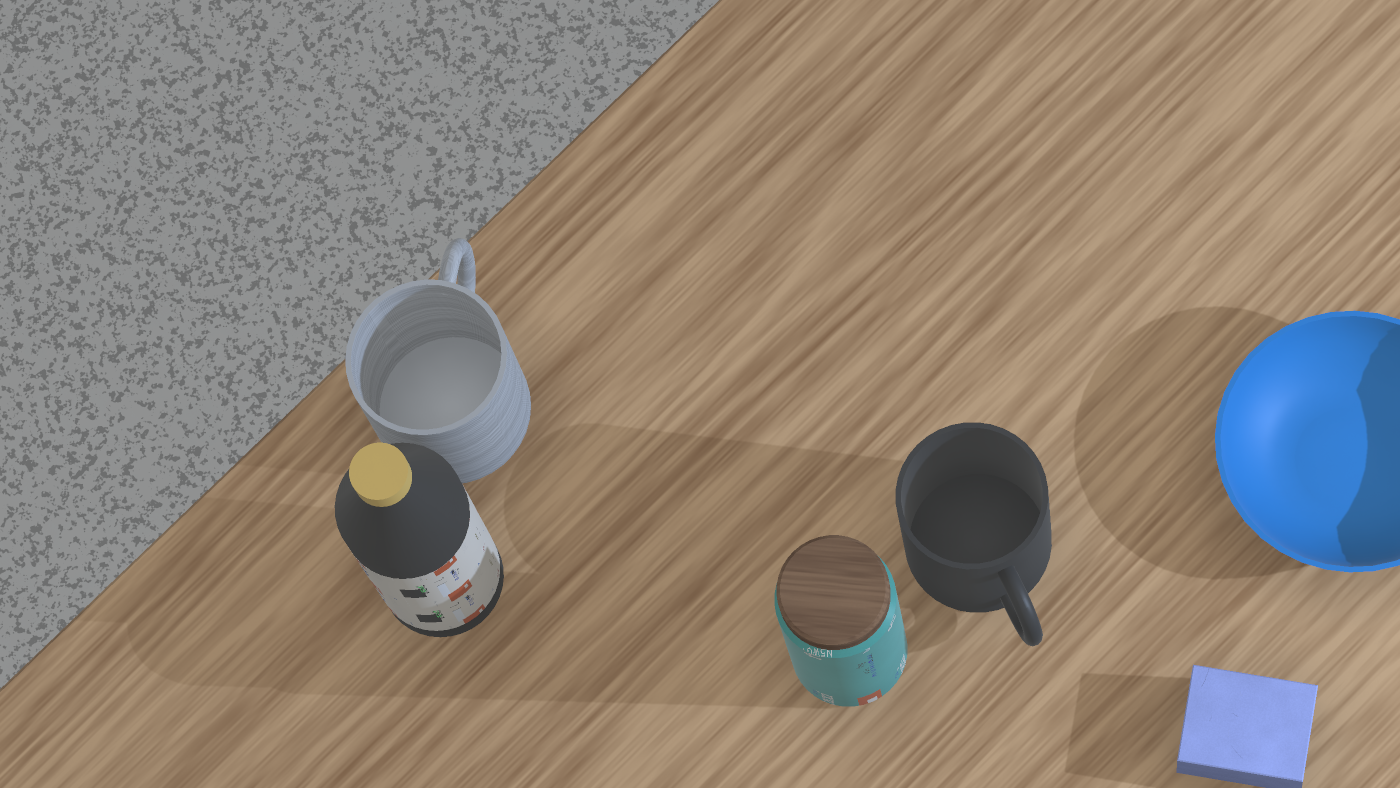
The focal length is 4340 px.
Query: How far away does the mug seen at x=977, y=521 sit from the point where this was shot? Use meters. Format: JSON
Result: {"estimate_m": 2.35}
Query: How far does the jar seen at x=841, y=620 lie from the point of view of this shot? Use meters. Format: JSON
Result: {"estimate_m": 2.21}
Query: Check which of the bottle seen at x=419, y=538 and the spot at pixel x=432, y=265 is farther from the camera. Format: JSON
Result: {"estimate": "spot at pixel x=432, y=265"}
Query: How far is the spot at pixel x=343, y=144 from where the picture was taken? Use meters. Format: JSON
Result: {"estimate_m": 3.22}
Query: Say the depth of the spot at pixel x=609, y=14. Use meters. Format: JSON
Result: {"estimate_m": 3.23}
